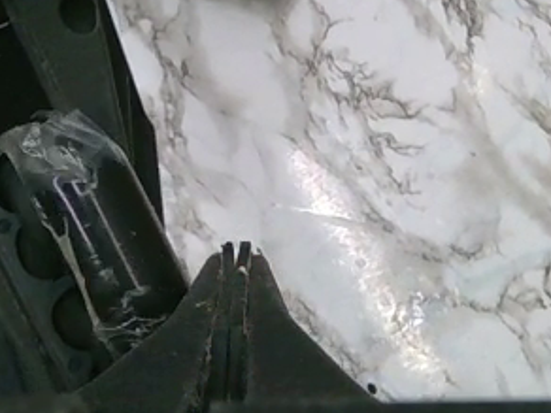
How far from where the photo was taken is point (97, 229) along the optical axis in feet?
0.494

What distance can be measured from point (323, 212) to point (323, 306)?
6.2cm

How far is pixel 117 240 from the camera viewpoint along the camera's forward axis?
0.150m

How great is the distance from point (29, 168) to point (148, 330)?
0.042m

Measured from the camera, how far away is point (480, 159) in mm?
481

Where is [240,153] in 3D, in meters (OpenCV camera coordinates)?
(-0.024, -0.036, 0.505)

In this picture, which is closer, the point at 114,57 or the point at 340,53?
the point at 114,57

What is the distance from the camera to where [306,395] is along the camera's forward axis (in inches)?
3.18

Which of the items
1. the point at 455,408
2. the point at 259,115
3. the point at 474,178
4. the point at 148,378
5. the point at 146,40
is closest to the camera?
the point at 455,408

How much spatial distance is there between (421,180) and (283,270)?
10.7 centimetres

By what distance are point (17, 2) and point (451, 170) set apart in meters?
0.367

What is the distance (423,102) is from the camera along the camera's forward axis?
19.72 inches

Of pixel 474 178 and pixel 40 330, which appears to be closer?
pixel 40 330

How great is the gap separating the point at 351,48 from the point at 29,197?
15.73 inches

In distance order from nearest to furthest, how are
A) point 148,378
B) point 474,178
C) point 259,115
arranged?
point 148,378 < point 474,178 < point 259,115

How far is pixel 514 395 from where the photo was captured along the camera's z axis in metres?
0.425

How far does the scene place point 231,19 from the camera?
0.548 meters

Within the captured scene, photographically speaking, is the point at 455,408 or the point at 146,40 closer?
the point at 455,408

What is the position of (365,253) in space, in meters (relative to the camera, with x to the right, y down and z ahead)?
(0.056, 0.029, 0.467)

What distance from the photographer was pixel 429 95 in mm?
502

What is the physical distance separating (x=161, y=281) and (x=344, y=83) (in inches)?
15.02

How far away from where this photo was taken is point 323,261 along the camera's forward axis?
1.538 ft

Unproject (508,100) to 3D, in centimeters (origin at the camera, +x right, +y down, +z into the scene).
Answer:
(15.6, -7.1, 49.4)
